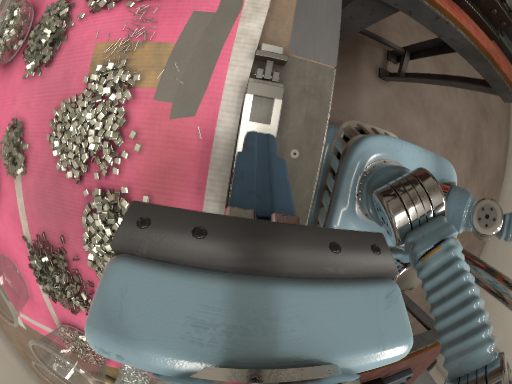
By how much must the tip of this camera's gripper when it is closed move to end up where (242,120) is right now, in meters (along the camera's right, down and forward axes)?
(-0.011, -0.022, 0.001)

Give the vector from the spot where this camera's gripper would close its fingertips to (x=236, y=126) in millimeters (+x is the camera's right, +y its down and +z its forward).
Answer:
(-16, -20, 9)

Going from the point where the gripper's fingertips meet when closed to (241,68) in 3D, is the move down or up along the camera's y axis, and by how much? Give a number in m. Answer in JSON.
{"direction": "up", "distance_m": 0.065}

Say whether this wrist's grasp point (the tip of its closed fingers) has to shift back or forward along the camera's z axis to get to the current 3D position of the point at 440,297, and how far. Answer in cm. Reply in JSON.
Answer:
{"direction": "forward", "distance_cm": 4.3}

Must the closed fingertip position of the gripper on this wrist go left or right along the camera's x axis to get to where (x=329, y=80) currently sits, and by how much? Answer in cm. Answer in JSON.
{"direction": "right", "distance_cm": 6.1}

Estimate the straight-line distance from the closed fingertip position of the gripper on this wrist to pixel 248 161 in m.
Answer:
0.043

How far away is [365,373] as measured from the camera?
0.369m

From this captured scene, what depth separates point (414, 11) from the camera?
22.9 cm

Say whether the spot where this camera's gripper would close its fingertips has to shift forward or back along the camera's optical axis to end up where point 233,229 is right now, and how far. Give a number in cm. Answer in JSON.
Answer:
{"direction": "back", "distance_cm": 8.6}

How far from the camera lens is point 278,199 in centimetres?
9.3

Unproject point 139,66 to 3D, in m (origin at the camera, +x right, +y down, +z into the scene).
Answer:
(-0.095, -0.103, 0.140)

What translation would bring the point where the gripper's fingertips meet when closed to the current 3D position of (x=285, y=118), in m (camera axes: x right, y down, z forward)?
(0.022, -0.028, 0.014)

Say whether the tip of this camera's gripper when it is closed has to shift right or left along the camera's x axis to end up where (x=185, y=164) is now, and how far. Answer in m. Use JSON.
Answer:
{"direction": "left", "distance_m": 0.056}

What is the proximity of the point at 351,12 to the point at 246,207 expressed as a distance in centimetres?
50.8

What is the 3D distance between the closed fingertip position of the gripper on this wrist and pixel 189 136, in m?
0.054

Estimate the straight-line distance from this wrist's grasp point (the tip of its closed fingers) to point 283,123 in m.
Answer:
0.035

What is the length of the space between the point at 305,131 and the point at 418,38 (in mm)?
1422

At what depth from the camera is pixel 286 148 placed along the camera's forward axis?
6.71 inches

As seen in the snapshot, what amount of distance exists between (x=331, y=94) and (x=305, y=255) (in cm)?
15.0

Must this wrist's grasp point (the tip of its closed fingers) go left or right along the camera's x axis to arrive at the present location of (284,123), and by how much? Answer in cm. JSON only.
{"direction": "right", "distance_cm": 2.1}
